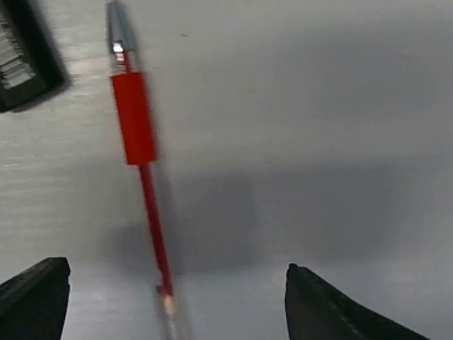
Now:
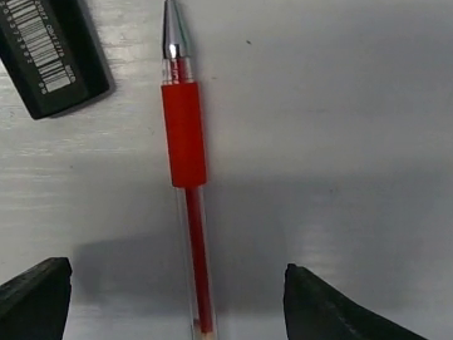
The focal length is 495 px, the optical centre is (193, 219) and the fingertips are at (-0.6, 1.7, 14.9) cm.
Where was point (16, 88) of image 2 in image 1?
out of view
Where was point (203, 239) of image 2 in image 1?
[158, 210]
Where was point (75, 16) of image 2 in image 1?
[30, 20]
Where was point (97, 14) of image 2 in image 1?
[49, 18]
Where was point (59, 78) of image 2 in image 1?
[19, 75]
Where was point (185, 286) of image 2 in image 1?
[145, 256]
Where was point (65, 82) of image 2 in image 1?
[26, 78]
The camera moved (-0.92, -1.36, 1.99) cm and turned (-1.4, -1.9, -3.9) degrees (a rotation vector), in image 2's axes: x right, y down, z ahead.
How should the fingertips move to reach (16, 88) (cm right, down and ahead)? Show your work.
In image 1: out of view, so can't triangulate
Depth by eye ≈ 13.5 cm
Right of the camera = (x - centre x) × depth / focal length = (16 - 193) × 13.5 / 495 = -4.8 cm
Down from the camera = (y - centre y) × depth / focal length = (88 - 219) × 13.5 / 495 = -3.6 cm
From the fingertips = (right, down, depth) - fingertips = (-4.8, -3.6, 13.5) - (-0.6, 1.7, 14.9) = (-4.2, -5.3, -1.4) cm
Would the fingertips close on that exact spot? no
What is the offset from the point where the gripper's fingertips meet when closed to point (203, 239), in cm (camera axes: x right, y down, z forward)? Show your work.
In image 1: (158, 210)
Lens distortion: small
With the camera's turn undone = (158, 210) rotated by (1.4, 1.9, 3.9) degrees = (176, 196)
Disparity in y = 196 - 239 = -43 px
Pixels from centre = 196 - 219 = -23 px
Depth = (focal length × move down - pixels from centre × move ahead) / disparity = (495 × (-1.36) - (-23) × 1.99) / (-43) = (-673.2 - (-45.77)) / (-43) = -627.43 / (-43) = 14.6 cm
Right of the camera = (x - centre x) × depth / focal length = (203 - 193) × 14.6 / 495 = 0.3 cm
Down from the camera = (y - centre y) × depth / focal length = (239 - 219) × 14.6 / 495 = 0.6 cm
From the fingertips = (right, down, depth) - fingertips = (0.3, 0.6, 14.6) - (-0.6, 1.7, 14.9) = (0.9, -1.1, -0.3) cm
Would the fingertips close on that exact spot? maybe
